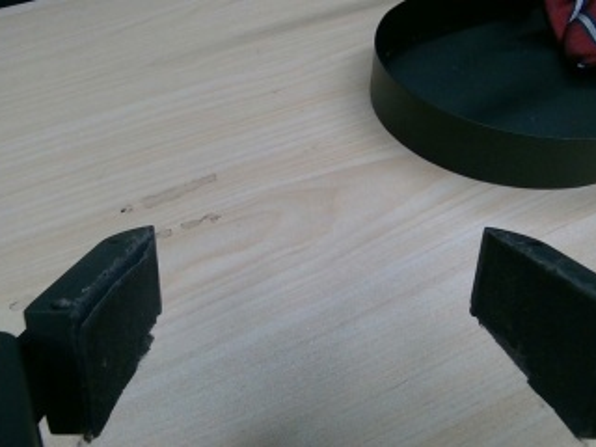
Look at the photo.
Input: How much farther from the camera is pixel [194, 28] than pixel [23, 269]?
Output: Roughly 134 mm.
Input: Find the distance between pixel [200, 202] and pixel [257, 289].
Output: Around 59 mm, point to point.
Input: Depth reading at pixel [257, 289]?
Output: Looks like 167 mm.
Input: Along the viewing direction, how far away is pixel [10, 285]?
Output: About 174 mm from the camera.
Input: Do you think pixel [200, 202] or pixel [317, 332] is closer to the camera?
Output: The closer one is pixel [317, 332].
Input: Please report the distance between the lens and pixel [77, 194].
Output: About 207 mm from the camera.
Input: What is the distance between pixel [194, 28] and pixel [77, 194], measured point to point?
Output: Roughly 177 mm in a straight line.
